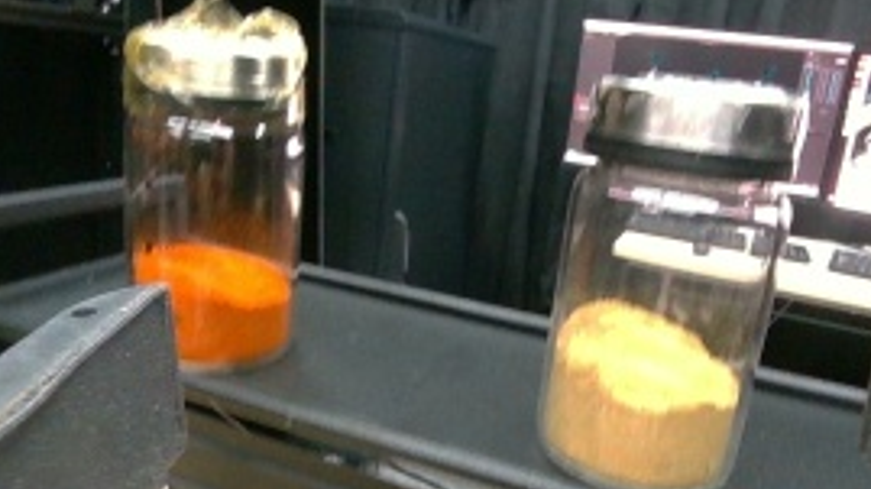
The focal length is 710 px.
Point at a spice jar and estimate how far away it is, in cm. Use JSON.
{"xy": [678, 221], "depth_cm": 16.7}
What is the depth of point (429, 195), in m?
1.870
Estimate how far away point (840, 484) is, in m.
0.206
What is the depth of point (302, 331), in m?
0.266
